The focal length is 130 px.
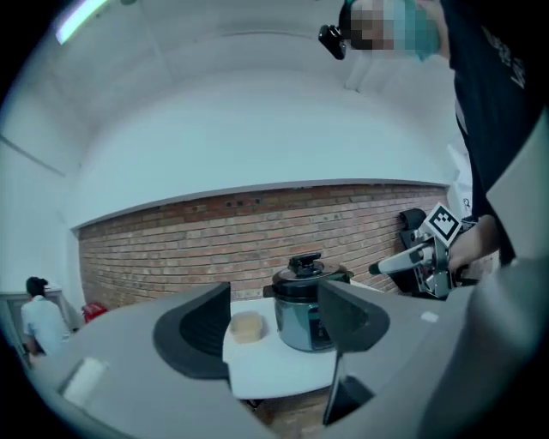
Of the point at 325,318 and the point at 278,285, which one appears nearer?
the point at 325,318

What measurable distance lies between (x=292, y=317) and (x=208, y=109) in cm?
142.9

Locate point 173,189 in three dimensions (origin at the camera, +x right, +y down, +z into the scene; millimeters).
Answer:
(-626, -181, 682)

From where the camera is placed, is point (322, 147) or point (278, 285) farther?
point (322, 147)

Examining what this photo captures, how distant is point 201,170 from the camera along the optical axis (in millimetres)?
717

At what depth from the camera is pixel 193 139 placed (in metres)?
0.76

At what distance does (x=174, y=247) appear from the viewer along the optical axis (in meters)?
0.75

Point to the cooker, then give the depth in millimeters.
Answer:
[304,300], 279 millimeters

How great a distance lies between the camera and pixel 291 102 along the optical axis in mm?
898

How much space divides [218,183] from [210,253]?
1.443 ft

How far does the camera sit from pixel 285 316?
1.001ft

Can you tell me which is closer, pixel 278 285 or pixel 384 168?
pixel 278 285

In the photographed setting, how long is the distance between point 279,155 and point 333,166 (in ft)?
1.21

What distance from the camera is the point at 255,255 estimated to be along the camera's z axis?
2.562ft

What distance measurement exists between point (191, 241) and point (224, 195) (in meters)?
0.38

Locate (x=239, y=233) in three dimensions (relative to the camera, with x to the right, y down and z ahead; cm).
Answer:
(-21.6, 9.4, 79.9)

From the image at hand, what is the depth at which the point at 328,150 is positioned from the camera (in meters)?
0.82

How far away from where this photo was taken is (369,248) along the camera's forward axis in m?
0.84
